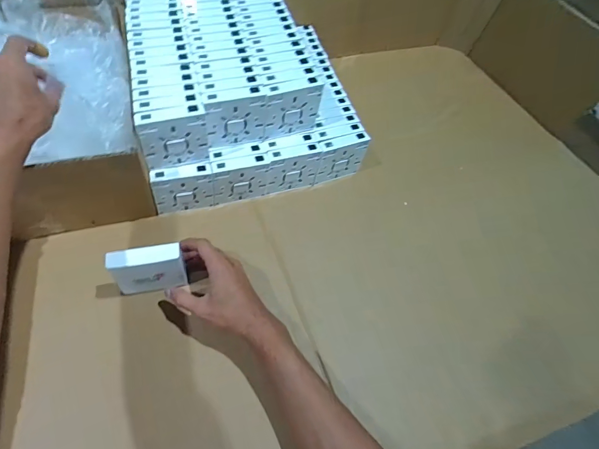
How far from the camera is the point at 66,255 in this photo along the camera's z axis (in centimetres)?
49.1

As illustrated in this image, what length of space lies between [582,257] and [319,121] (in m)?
0.737

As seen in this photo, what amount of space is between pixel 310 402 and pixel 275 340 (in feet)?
0.231

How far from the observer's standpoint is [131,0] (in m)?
0.540

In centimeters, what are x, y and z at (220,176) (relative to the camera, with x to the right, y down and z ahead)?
(-11.7, -7.1, 51.6)

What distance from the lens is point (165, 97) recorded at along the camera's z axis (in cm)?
44.4

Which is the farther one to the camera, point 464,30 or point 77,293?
point 464,30

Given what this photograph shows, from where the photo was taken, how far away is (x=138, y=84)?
451 mm

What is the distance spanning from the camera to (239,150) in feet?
1.754

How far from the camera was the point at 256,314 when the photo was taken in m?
0.420

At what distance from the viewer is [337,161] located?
608 millimetres

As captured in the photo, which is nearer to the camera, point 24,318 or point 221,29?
point 24,318

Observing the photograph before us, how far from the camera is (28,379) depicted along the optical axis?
1.334 ft

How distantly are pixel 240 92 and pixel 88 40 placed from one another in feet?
0.697

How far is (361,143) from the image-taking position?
58.7cm

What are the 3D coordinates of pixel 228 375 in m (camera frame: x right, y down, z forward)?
(-0.089, 0.183, 0.441)

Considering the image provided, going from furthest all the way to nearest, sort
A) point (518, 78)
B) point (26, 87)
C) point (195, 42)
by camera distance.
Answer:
1. point (518, 78)
2. point (195, 42)
3. point (26, 87)

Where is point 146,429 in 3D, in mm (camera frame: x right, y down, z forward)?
(-175, 231, 405)

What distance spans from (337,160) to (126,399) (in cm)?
44.9

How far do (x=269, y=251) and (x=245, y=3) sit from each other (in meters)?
0.412

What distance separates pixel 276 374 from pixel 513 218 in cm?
90.7

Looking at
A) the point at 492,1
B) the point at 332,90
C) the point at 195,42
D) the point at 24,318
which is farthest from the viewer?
the point at 492,1

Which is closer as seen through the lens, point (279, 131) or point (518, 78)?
point (279, 131)
